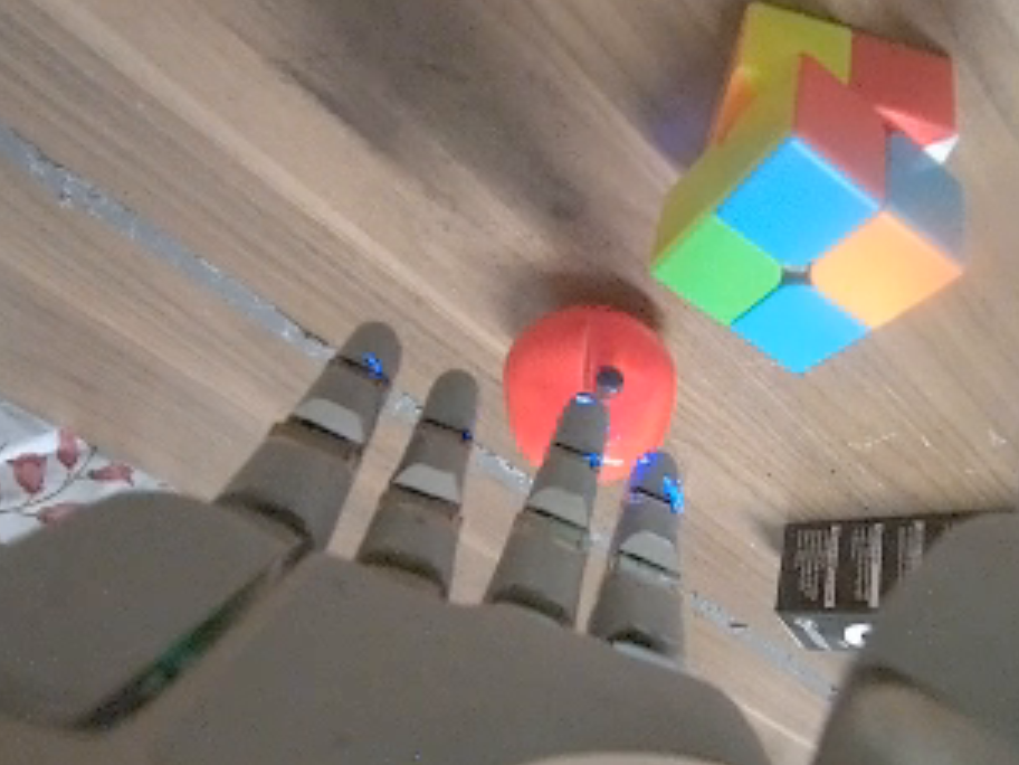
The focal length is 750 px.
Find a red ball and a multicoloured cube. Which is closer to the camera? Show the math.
Red ball: pixel (588, 350), depth ~ 23.8 cm
Multicoloured cube: pixel (809, 226), depth ~ 15.4 cm
Compare the depths: 15.4 < 23.8
Closer: multicoloured cube
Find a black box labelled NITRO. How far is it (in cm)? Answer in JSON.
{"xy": [846, 555], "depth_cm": 33.4}
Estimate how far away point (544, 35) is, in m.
0.188
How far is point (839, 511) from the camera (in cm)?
33.6
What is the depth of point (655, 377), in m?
0.242
